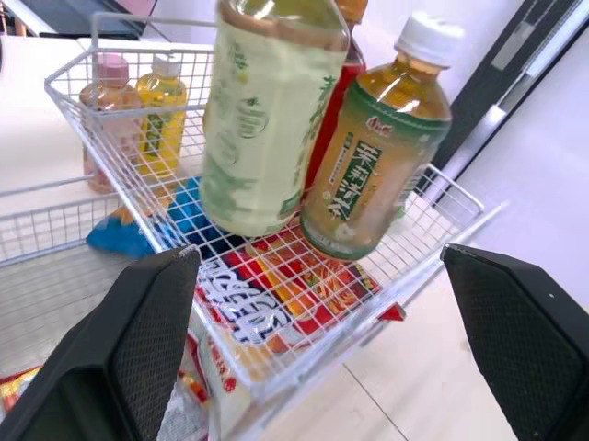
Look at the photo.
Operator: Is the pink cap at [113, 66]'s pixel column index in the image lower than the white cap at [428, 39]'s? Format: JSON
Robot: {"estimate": "yes"}
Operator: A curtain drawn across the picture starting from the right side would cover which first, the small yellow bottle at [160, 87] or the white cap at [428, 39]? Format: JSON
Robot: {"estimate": "the white cap"}
